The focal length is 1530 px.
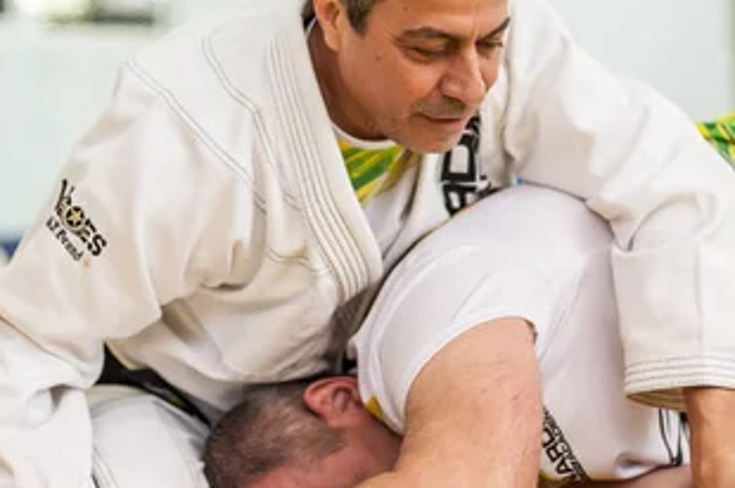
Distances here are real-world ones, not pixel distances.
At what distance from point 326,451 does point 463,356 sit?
255 millimetres

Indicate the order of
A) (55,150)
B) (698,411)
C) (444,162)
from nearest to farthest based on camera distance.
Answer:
(698,411) → (444,162) → (55,150)

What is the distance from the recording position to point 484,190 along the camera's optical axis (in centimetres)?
212

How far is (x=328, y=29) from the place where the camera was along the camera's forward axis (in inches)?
74.1

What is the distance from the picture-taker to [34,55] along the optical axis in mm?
7277

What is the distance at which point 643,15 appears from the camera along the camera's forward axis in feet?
26.2

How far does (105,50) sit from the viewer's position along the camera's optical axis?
7340 mm

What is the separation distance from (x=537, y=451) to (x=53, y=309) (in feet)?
2.01

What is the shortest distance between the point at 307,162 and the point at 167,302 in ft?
0.86

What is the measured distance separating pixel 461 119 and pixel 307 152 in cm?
19

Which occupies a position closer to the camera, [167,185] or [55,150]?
[167,185]

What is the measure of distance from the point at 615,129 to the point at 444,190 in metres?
0.27

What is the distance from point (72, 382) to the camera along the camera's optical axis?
191cm

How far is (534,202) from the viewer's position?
1.96m

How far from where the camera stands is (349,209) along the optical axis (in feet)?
6.13

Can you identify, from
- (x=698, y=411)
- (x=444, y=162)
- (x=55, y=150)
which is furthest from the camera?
(x=55, y=150)

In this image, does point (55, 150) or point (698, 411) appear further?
point (55, 150)

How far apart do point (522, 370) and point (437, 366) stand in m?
0.10

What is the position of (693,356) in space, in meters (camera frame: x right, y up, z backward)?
(0.37, -0.13, -1.74)

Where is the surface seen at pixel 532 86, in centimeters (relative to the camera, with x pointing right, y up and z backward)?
(21, 20, -198)

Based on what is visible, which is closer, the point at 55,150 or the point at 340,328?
the point at 340,328

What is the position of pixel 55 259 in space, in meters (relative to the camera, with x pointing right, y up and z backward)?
(-0.37, -0.02, -1.86)

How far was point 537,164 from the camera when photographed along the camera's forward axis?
204cm
